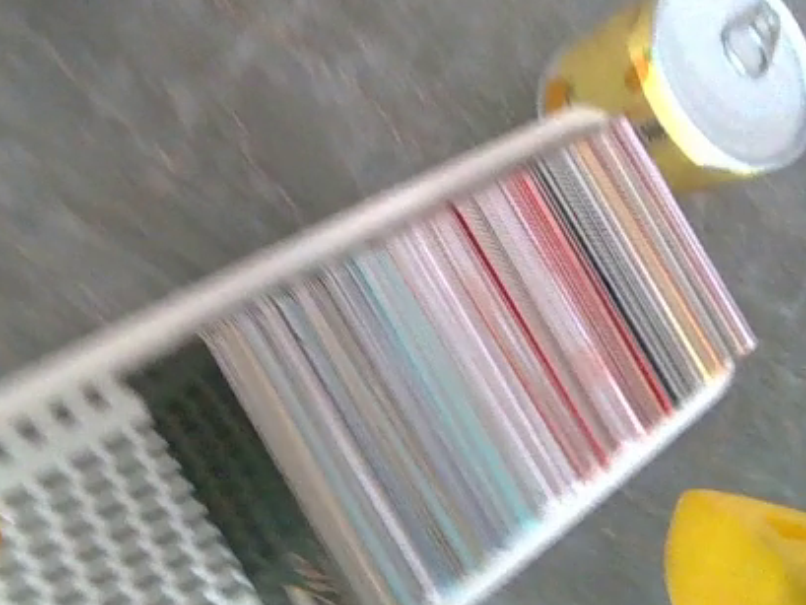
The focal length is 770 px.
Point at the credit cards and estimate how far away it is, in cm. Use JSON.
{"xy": [485, 363], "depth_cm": 20.5}
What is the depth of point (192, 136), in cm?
24.9
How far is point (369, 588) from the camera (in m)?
0.18
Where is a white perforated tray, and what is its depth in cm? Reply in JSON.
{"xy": [89, 529], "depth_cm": 21.1}
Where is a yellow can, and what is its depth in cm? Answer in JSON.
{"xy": [710, 66], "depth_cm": 25.6}
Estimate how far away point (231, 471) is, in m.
0.20
